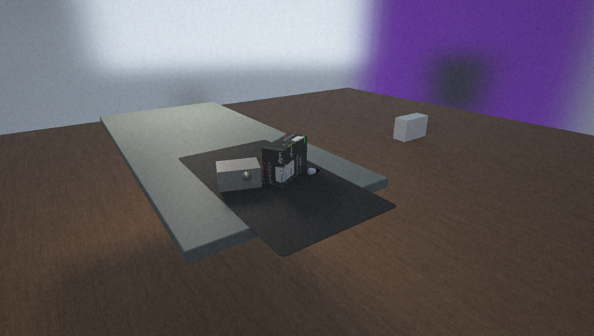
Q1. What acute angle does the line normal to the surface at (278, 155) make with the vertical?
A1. 90°

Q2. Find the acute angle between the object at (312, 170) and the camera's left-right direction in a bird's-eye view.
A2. 20°

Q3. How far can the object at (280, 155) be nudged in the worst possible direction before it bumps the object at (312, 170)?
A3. 2.0 centimeters

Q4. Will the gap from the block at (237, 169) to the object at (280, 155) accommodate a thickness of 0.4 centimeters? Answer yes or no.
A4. yes

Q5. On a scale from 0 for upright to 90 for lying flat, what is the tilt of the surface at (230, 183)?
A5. 0°

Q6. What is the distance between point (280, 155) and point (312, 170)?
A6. 13.0 centimeters

